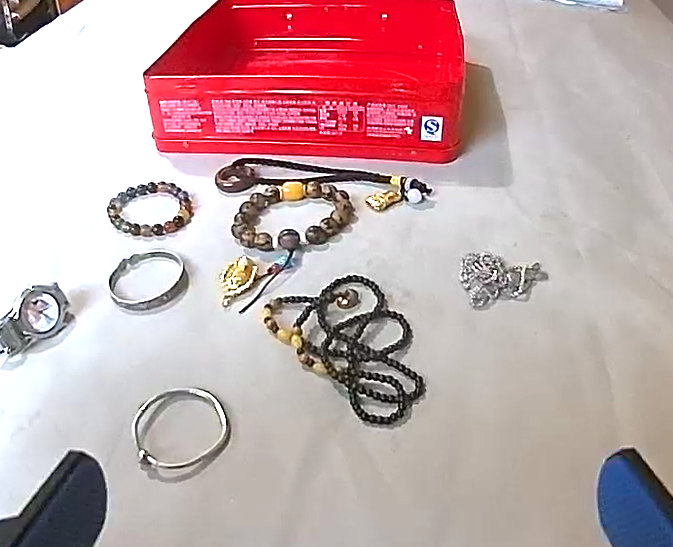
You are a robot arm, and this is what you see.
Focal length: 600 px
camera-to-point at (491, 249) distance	14.4 inches.
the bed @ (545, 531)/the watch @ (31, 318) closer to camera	The bed.
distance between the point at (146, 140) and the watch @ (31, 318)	8.6 inches.
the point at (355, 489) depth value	9.8 inches.
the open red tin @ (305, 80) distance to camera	16.2 inches.
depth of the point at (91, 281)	13.9 inches.
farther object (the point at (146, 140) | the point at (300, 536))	The point at (146, 140).
